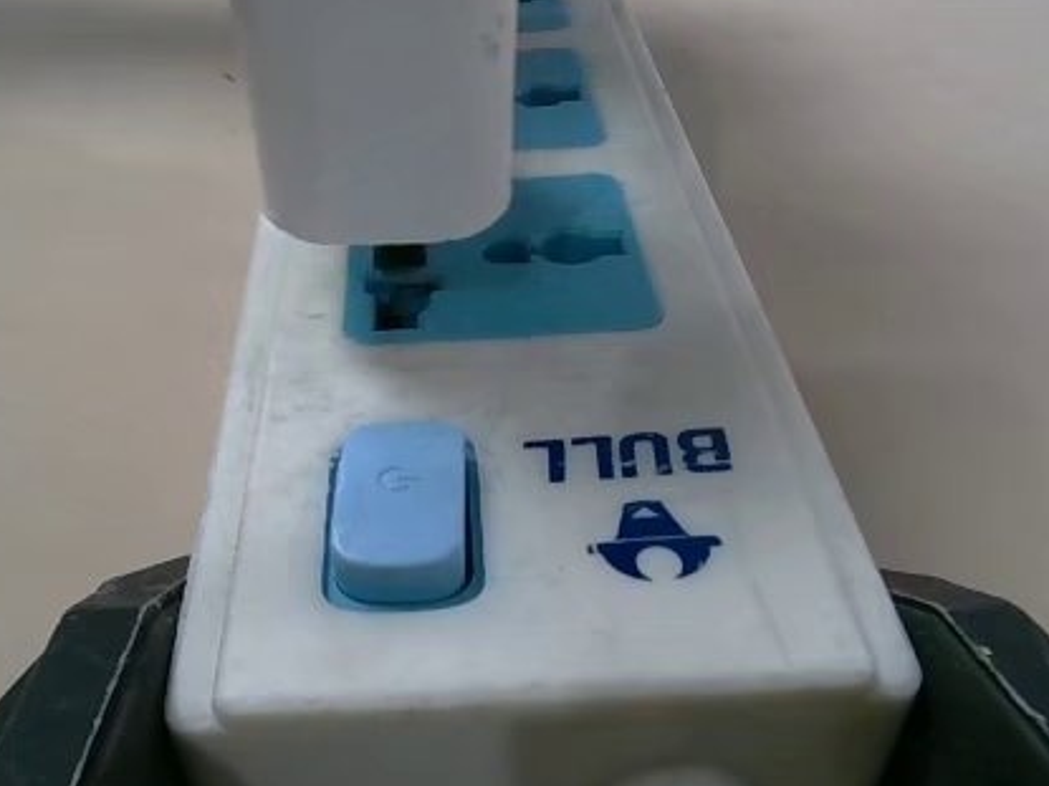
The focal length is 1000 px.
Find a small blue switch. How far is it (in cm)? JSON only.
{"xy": [395, 532], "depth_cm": 7.8}
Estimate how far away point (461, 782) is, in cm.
7.6
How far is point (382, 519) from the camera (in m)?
0.079
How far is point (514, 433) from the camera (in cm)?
9.0
